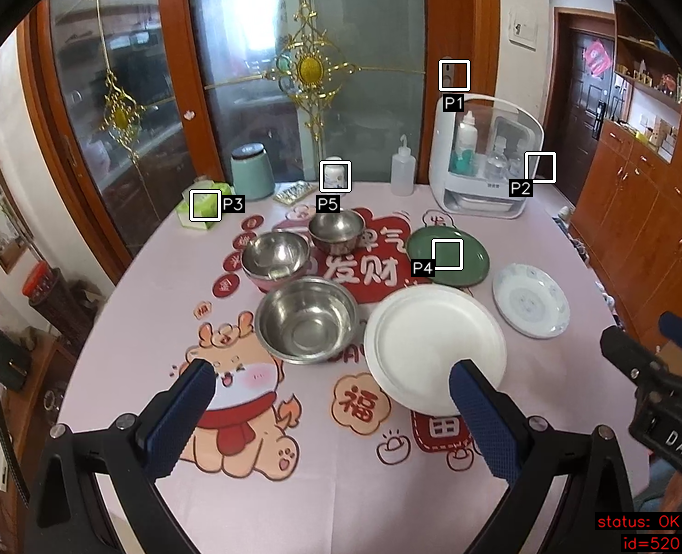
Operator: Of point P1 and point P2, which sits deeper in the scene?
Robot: point P2
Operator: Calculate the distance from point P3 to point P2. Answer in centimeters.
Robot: 350.5
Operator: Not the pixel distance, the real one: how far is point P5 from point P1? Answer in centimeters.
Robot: 43.0
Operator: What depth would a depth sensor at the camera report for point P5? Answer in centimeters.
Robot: 67.3
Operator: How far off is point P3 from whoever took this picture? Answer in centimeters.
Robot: 63.2
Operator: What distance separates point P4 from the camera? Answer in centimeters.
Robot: 55.2
